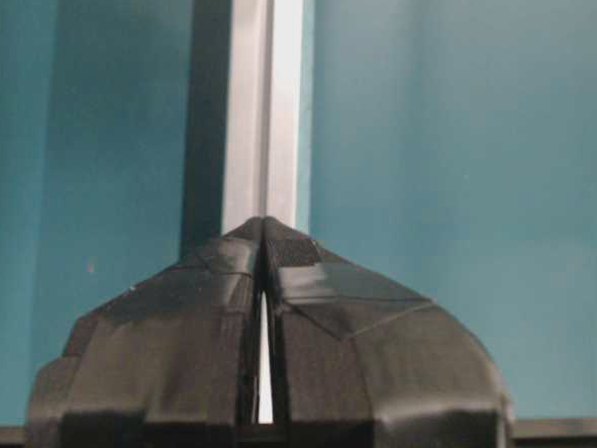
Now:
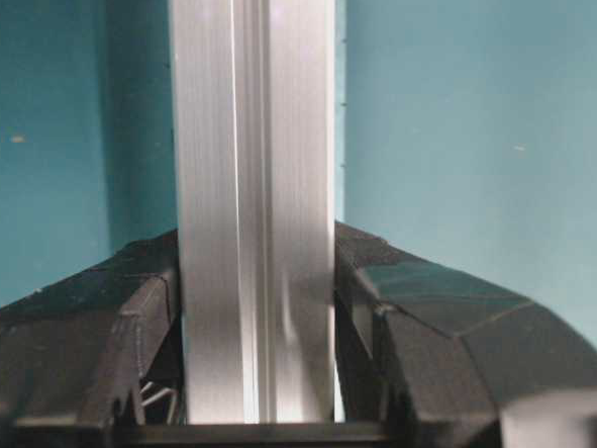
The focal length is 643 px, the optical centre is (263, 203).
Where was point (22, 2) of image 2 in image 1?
[108, 173]
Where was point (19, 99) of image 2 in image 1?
[95, 234]
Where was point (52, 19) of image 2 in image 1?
[125, 185]
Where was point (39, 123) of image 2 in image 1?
[106, 251]
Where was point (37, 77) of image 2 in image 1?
[110, 220]
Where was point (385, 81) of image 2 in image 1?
[337, 239]
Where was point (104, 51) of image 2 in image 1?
[156, 207]
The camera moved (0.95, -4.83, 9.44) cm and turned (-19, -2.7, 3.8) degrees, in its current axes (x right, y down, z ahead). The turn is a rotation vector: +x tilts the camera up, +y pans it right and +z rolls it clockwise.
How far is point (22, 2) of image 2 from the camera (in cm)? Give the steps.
In image 1: (108, 173)
Lens distortion: small
Without the rotation = (108, 173) rotated by (19, 2.7, -3.8) degrees = (121, -40)
Shift in x = 121 − 22 = 99 px
Pixels from centre = 121 − 263 = -142 px
Depth = (focal length × move right − pixels from centre × move ahead) / shift = (643 × 0.95 − (-142) × 9.44) / 99 = (610.85 − (-1340.48)) / 99 = 1951.33 / 99 = 19.7 cm
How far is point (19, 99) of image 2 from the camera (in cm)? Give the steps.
In image 1: (95, 234)
Lens distortion: small
Without the rotation = (95, 234) rotated by (19, 2.7, -3.8) degrees = (117, 27)
Shift in x = 117 − 19 = 98 px
Pixels from centre = 117 − 263 = -146 px
Depth = (focal length × move right − pixels from centre × move ahead) / shift = (643 × 0.95 − (-146) × 9.44) / 98 = (610.85 − (-1378.24)) / 98 = 1989.09 / 98 = 20.3 cm
